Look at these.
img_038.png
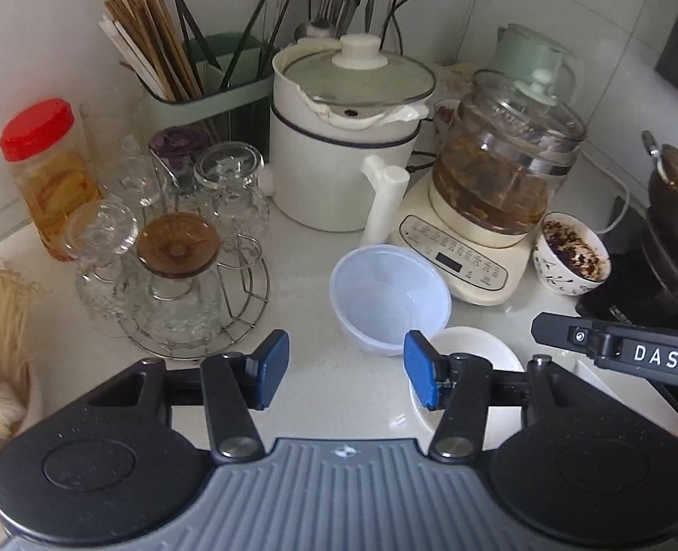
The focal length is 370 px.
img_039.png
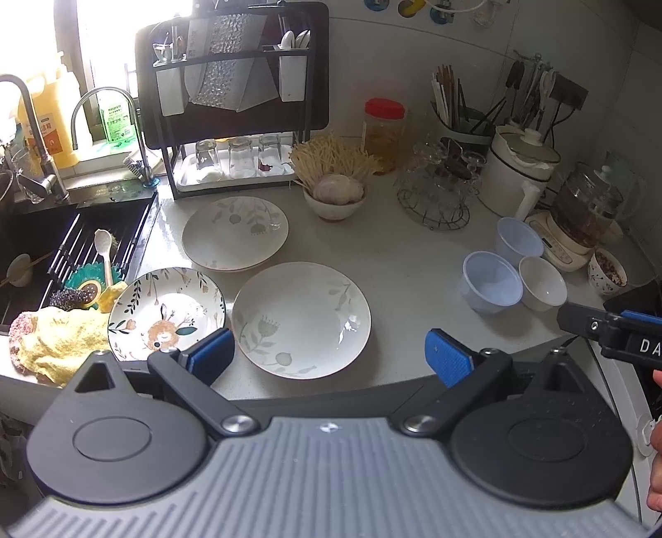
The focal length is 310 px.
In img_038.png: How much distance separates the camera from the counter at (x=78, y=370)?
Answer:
About 11.2in
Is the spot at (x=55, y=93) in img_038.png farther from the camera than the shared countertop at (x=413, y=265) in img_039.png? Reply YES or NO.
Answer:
NO
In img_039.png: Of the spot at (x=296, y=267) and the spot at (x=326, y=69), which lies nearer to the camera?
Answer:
The spot at (x=296, y=267)
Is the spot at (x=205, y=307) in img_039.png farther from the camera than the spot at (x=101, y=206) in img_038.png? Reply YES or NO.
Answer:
YES
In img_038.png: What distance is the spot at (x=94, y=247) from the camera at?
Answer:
About 8.9in
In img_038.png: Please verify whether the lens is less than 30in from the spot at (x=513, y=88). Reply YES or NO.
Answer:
YES
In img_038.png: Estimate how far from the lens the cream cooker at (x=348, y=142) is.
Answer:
About 13.1in
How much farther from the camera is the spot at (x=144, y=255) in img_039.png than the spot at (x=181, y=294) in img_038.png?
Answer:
9.2in
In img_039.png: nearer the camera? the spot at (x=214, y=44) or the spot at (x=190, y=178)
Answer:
The spot at (x=214, y=44)
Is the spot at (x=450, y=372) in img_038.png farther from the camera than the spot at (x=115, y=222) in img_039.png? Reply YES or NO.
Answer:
NO
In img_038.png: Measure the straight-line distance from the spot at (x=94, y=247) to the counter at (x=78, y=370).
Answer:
About 5.9in
